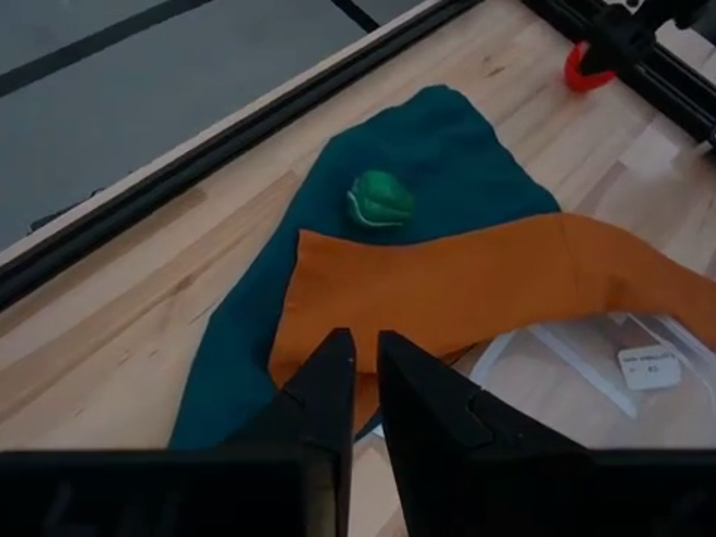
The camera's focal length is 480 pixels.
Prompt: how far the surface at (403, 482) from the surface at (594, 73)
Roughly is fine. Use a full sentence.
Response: The distance separating the surface at (403, 482) and the surface at (594, 73) is roughly 0.57 m.

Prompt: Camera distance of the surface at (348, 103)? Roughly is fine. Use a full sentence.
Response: The distance between the camera and the surface at (348, 103) comes out to 0.49 m.

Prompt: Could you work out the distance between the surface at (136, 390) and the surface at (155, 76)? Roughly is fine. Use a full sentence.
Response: As the crow flies, the surface at (136, 390) to the surface at (155, 76) is 1.41 m.

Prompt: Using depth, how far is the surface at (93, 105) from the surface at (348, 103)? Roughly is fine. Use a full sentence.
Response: The distance from the surface at (93, 105) to the surface at (348, 103) is 1.21 m.

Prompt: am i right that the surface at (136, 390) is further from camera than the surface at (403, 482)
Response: Yes

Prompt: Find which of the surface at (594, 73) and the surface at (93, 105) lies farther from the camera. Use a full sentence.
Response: Of the surface at (594, 73) and the surface at (93, 105), the one sitting further away is the surface at (93, 105).

